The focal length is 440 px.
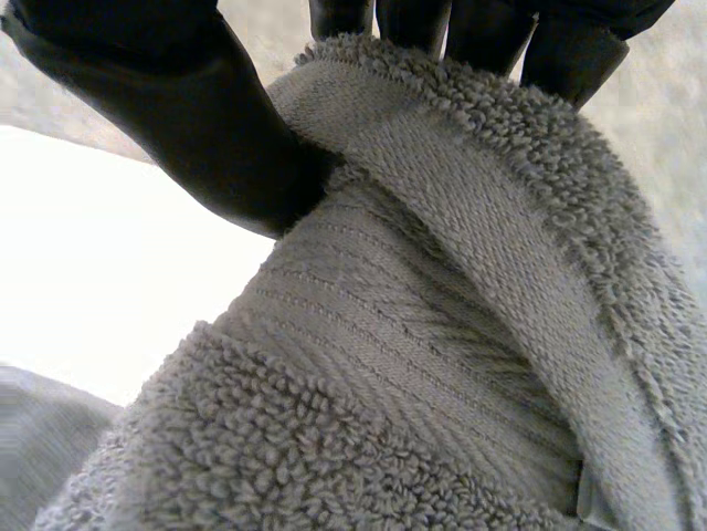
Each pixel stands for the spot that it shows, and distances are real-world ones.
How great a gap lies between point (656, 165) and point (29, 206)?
2.085 feet

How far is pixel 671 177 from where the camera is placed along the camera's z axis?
1.539 feet

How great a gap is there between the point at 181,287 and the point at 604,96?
1.523 ft

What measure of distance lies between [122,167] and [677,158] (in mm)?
669

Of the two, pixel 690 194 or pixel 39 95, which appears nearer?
pixel 690 194

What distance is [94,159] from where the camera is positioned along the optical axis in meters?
0.59

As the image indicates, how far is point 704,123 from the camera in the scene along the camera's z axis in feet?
1.46

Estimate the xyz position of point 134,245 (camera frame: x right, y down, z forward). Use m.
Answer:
(-0.186, -0.015, 0.375)

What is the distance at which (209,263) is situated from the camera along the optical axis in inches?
14.76

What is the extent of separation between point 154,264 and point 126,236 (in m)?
0.06

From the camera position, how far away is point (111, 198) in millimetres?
463

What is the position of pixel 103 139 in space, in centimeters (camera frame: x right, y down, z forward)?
(-36.5, -18.0, 64.0)

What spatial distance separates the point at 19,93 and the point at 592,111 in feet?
2.60

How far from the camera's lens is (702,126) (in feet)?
1.47

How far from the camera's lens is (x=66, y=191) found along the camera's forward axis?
452 millimetres

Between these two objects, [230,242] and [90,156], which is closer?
[230,242]

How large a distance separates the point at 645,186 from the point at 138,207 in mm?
551

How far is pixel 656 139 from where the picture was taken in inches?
18.16

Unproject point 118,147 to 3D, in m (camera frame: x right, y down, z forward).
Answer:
(-0.340, -0.168, 0.637)

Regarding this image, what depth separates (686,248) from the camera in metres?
0.49

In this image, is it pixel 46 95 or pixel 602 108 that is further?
pixel 46 95
